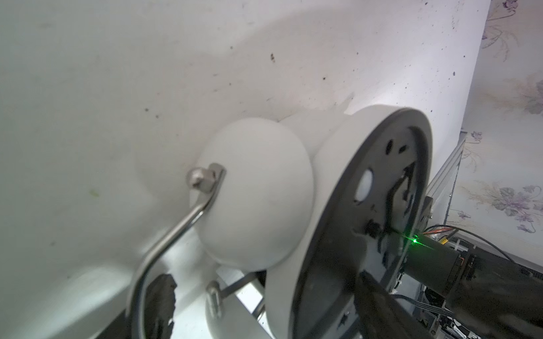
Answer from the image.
### Please tell me the depth of point x=178, y=115 as seen from the camera.
Around 81 millimetres.

### Please tell me the depth of point x=396, y=188 as seen from the camera.
Around 105 millimetres.

### Please tell me the depth of point x=507, y=117 as seen from the camera.
Around 454 millimetres.

